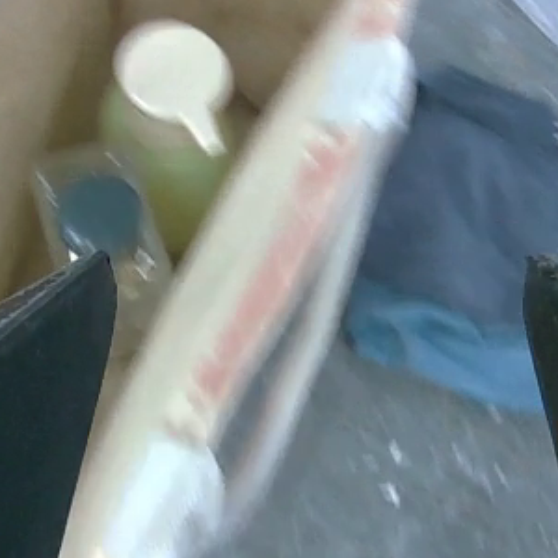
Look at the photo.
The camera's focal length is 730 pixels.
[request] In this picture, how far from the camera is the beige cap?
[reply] ~0.321 m
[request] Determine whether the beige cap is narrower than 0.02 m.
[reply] No
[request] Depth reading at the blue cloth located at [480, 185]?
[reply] ~0.486 m
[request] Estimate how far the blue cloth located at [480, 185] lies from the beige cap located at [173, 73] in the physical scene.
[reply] ~0.242 m
